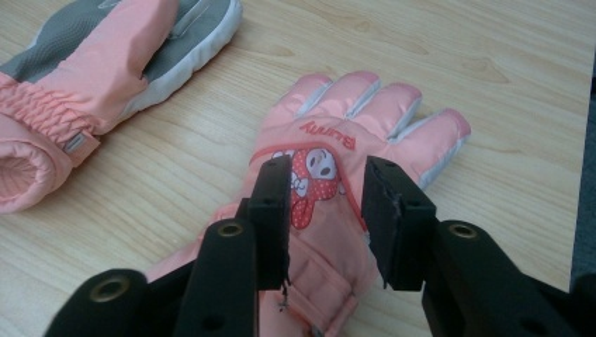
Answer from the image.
**Question:** Tell me how far into the scene the point at (59, 86) sits, measured from the camera. Roughly is fine.
**Answer:** 170 millimeters

**Question:** distance camera the point at (73, 129)
Roughly is fine.
**Answer:** 170 millimeters

**Question:** farther from camera: the point at (35, 315) or the point at (460, 190)?
**Answer:** The point at (460, 190)

**Question:** how far apart the point at (96, 69) and the point at (59, 86)
Roughly is fine.
**Answer:** 22 millimeters

**Question:** How far into the scene is the point at (568, 86), counting from the camera? Roughly is fine.
**Answer:** 245 millimeters

**Question:** Tell me the distance from the camera to the point at (96, 69). Roughly is fine.
**Answer:** 173 millimeters

**Question:** how far apart the point at (35, 315) and the point at (568, 86)
Roughly is fine.
**Answer:** 392 millimeters

